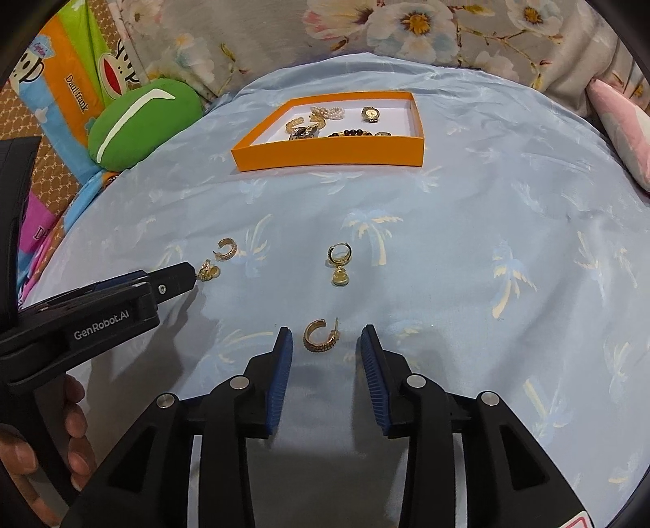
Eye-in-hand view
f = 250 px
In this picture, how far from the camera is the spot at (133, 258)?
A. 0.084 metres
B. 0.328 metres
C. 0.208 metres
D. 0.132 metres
C
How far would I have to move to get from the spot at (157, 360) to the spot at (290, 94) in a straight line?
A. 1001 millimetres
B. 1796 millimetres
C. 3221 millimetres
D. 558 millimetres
D
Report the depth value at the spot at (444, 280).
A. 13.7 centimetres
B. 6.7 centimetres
A
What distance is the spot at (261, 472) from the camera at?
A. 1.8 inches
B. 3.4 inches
B
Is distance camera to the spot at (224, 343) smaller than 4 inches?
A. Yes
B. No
B
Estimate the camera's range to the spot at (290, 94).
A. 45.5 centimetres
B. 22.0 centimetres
A
